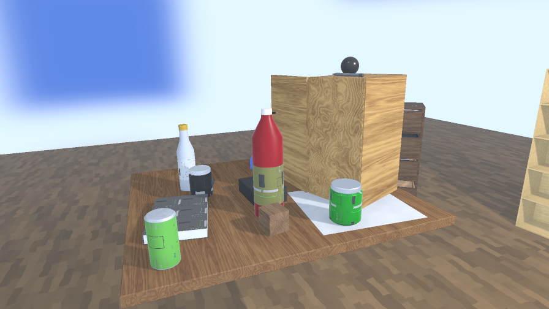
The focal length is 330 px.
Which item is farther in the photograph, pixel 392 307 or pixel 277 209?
pixel 392 307

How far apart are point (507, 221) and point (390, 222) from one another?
200.6 centimetres

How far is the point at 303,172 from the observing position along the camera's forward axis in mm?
1121

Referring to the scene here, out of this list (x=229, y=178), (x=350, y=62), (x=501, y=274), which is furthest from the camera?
(x=501, y=274)

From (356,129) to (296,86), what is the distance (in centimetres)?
26.2

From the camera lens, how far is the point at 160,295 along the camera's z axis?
0.682m

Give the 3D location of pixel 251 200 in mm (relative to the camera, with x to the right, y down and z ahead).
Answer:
(-73, 147, 1054)

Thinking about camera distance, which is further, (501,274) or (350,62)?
(501,274)

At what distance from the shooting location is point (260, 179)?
0.927m

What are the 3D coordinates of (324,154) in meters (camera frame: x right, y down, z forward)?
(0.157, -0.001, 1.046)

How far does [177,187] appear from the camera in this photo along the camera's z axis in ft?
3.945

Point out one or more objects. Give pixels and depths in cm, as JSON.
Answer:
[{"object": "can", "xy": [162, 238], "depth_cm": 70.8}, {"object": "jar", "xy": [345, 202], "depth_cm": 88.0}, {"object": "bottle", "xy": [267, 162], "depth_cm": 90.7}]

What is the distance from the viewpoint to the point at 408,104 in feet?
7.596

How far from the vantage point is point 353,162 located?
0.970m

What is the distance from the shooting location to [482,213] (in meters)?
2.511

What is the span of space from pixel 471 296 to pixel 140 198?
5.317 ft

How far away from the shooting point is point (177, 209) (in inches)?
37.81

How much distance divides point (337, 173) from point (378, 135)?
166 millimetres
